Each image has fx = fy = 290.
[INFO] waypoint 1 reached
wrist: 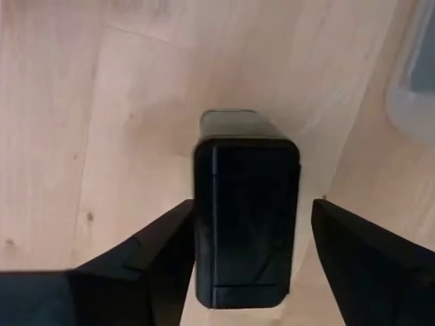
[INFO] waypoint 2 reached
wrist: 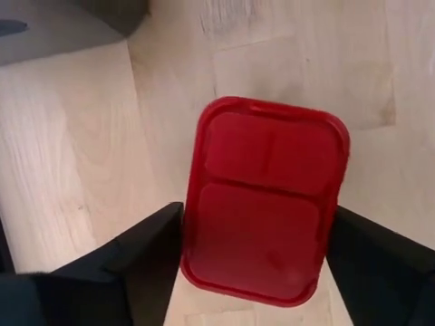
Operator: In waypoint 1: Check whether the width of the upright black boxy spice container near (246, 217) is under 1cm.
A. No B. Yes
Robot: A.
